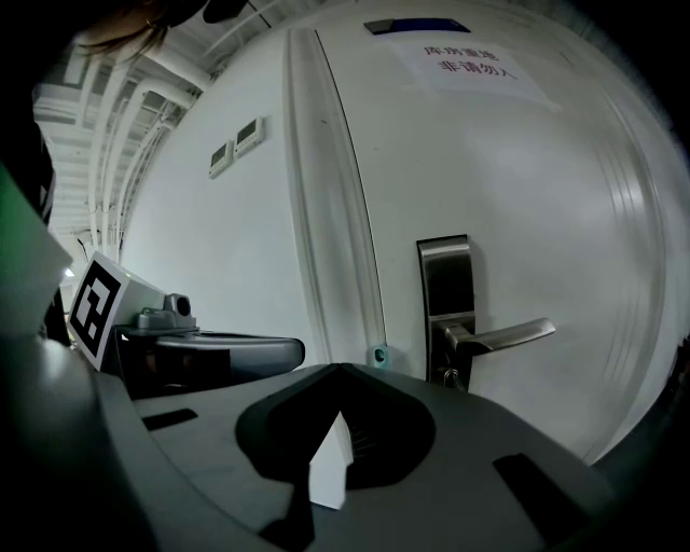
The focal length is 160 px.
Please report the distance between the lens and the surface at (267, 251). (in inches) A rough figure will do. approx. 12 in
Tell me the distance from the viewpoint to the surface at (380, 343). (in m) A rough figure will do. approx. 0.24 m
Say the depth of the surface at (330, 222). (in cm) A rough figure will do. approx. 24 cm
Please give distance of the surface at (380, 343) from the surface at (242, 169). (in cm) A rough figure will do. approx. 47 cm
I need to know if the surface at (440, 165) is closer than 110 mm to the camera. nope
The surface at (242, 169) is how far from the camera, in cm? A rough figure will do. approx. 31 cm
